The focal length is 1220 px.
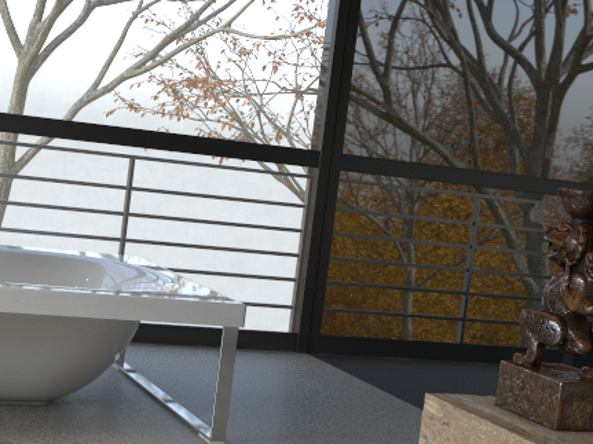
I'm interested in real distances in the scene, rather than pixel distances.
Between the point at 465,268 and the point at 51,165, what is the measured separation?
3.23 m

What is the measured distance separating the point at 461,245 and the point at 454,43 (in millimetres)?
913

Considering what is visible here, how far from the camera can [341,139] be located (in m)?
6.40

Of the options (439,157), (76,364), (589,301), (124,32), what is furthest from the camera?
(124,32)

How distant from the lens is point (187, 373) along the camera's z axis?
18.3 ft

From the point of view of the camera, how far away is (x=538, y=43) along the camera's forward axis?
4889 millimetres

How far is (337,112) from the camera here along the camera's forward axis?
255 inches

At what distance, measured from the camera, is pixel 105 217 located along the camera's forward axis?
769 cm

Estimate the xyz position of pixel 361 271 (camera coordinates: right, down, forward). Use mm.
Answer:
(316, 243, 6085)

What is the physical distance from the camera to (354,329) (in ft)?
20.0

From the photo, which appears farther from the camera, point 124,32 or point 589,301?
point 124,32

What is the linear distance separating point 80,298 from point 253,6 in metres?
4.66

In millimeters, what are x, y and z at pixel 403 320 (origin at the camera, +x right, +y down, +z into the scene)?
(487, 452, 5664)

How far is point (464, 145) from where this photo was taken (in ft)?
17.5

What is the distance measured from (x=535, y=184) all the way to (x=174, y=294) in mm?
1505

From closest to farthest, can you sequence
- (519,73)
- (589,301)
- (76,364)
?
(589,301), (76,364), (519,73)

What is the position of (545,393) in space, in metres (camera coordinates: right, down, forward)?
(0.37, 0.26, 1.88)

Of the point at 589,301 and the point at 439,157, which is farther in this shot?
the point at 439,157

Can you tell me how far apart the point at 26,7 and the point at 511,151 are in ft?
12.2

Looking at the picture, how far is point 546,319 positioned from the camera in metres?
1.92

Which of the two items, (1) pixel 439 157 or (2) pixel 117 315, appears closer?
(2) pixel 117 315

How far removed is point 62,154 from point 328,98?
6.28ft

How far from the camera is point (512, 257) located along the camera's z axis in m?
4.93
